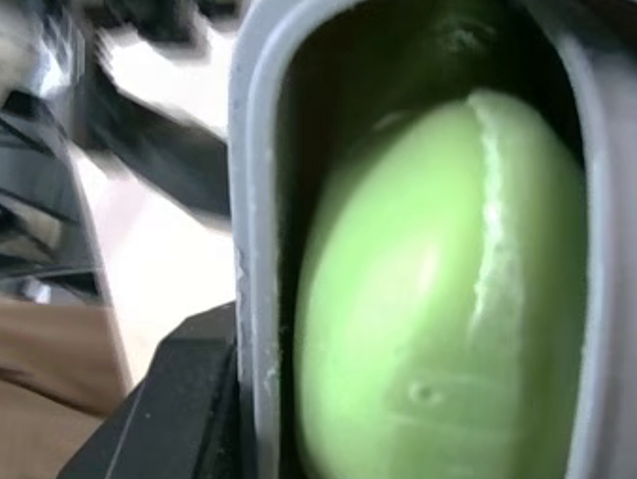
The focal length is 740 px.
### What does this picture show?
A close-up of a smooth, rounded light green object with a raised seam, framed by a grey rim, with a blurry background of dark, white and brown shapes.

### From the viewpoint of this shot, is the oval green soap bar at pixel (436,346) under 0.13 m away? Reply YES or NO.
YES

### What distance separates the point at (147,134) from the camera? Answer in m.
0.166

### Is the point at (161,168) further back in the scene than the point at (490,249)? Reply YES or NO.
YES

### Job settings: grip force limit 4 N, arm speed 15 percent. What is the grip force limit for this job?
The grip force limit is 4 N.

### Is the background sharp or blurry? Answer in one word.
Blurry

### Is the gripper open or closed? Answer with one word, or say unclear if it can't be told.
Unclear

